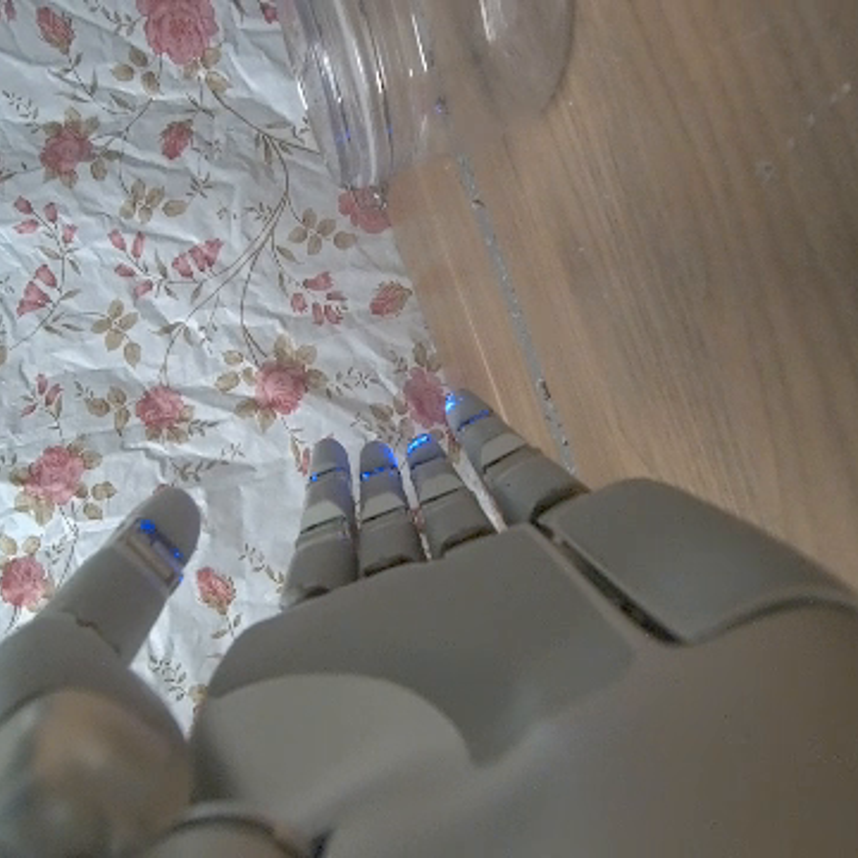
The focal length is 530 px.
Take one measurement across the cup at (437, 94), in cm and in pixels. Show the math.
True size ≈ 9.4 cm
Edges: (306, 94), (556, 94)
Size in the image = 556 - 306 = 250 px
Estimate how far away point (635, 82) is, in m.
0.164
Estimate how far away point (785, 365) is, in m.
0.148
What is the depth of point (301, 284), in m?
0.562
